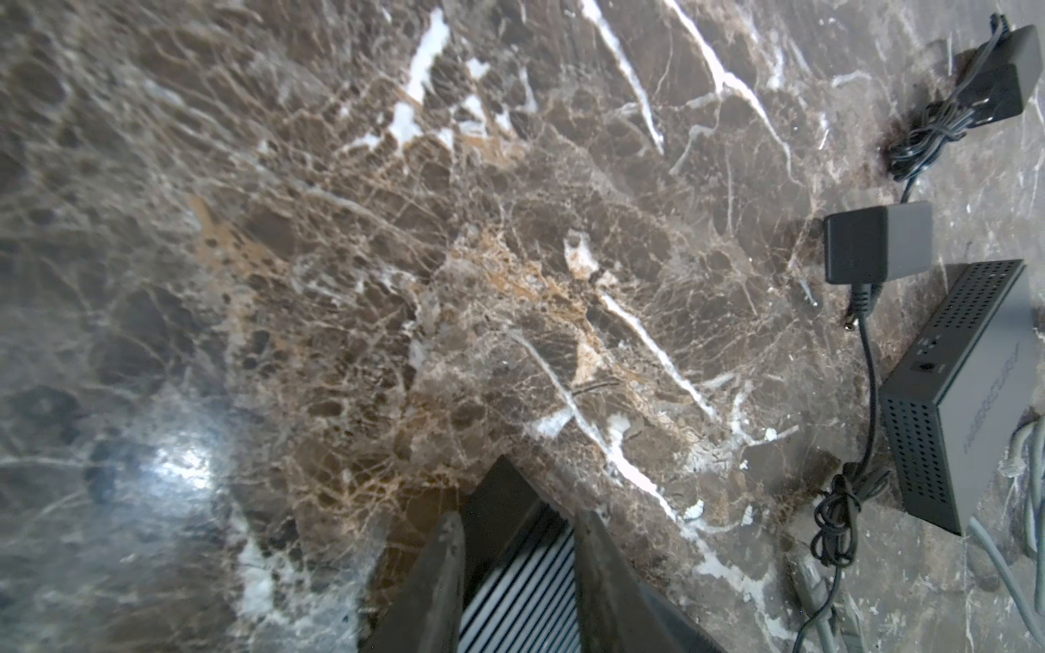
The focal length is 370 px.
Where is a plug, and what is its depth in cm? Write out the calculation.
Pixel: (876, 239)
Edge pixels: (875, 207), (882, 282)
Apparent size = √((882 − 875)² + (282 − 207)²) = 75 px
Physical size ≈ 3.4 cm
Depth = focal length × physical size ÷ apparent size = 370 × 3.4 ÷ 75 = 16.8 cm
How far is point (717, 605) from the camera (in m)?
0.174
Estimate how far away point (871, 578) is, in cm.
23.8
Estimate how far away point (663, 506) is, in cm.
15.5
